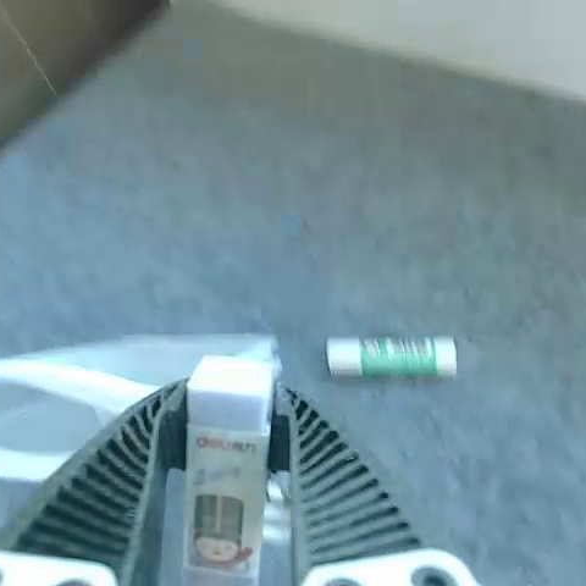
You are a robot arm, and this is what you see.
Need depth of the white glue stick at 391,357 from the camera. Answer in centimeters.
35.8 centimeters

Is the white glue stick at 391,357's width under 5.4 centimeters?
Yes

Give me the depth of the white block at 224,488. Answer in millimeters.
120 millimeters

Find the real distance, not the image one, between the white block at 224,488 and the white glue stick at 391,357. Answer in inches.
10.1 inches

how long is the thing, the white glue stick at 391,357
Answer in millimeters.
82 millimeters

